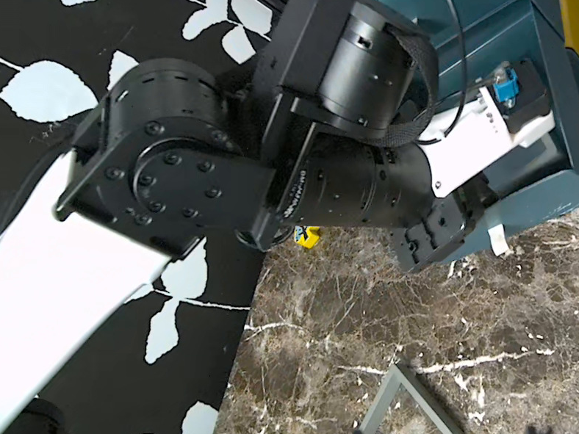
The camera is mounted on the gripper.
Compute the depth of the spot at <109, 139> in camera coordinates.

The camera is 24.3 cm from the spot at <109, 139>.

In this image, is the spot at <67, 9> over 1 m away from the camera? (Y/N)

N

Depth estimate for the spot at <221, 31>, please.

About 89.5 cm from the camera.

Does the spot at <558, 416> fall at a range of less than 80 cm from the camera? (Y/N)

Y

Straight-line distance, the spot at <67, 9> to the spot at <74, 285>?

Best guess: 63.3 cm.

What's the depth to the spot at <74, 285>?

The spot at <74, 285> sits about 26.7 cm away.

